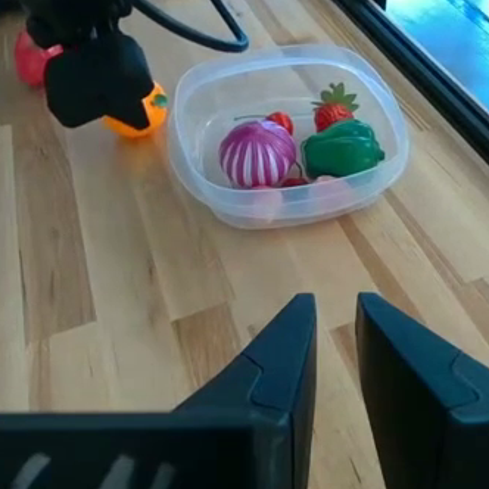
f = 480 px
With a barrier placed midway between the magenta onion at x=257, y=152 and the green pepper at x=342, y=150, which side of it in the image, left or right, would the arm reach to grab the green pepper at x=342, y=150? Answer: right
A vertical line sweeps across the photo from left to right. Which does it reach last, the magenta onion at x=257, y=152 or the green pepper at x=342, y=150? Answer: the green pepper
